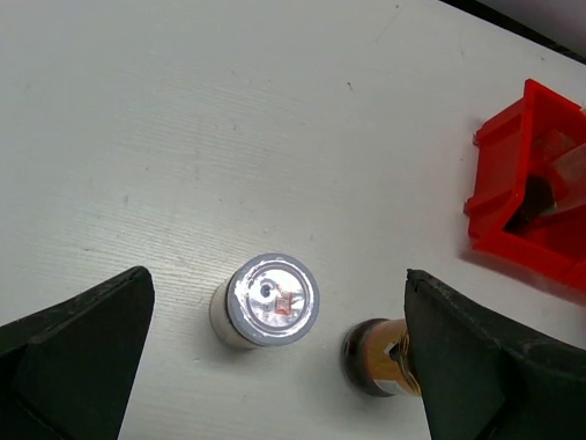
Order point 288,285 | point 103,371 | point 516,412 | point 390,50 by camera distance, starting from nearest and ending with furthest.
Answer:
point 516,412, point 103,371, point 288,285, point 390,50

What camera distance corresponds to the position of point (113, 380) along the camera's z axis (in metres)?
0.118

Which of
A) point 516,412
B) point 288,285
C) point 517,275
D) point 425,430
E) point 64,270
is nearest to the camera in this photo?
point 516,412

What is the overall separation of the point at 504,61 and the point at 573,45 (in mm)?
160

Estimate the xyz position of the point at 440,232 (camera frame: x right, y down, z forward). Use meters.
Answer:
(0.154, 0.013, 0.471)

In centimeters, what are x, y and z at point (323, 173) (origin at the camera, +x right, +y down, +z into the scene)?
(2.9, -4.6, 44.6)

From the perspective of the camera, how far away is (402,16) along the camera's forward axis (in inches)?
21.29

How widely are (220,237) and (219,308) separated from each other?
79mm

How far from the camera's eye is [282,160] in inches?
17.17

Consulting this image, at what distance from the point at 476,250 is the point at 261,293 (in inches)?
10.08

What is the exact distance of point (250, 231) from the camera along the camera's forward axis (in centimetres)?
40.6

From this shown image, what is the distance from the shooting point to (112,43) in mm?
415

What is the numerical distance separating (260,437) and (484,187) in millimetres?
331

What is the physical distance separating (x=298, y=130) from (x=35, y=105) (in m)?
0.233

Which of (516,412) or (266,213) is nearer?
(516,412)

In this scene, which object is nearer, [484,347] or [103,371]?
[484,347]

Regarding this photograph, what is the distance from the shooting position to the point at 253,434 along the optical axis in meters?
0.358

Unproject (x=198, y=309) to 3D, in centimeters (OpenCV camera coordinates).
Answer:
(-7.8, 7.4, 37.2)

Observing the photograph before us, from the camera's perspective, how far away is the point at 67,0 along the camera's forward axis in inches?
16.25

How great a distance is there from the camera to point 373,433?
0.388 m

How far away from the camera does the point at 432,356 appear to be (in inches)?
4.65

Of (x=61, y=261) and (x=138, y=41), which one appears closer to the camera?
(x=61, y=261)

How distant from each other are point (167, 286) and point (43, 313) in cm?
27.4
